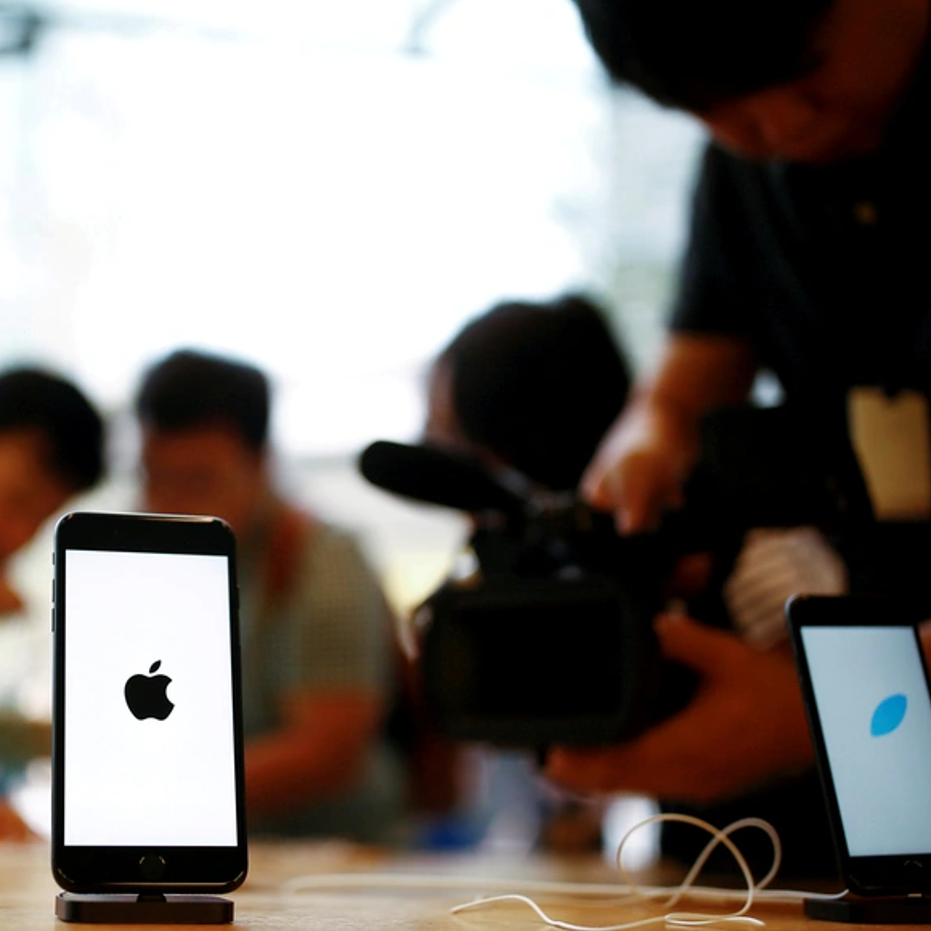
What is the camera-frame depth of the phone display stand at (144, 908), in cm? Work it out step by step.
Edges: (55, 907), (233, 909)
Physical span across the view ≈ 7.1 cm
Apparent span = sqrt((233 - 55)^2 + (909 - 907)^2) = 178 px
Focal length ≈ 1330 px
Distance from the camera = focal length * physical span / apparent span = 1330 * 7.1 / 178 = 53.1 cm
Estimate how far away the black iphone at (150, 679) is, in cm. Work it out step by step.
Edges: (150, 513), (148, 893)
Physical span across the view ≈ 16.2 cm
Apparent span = sqrt((150 - 148)^2 + (893 - 513)^2) = 380 px
Distance from the camera = focal length * physical span / apparent span = 1330 * 16.2 / 380 = 56.7 cm
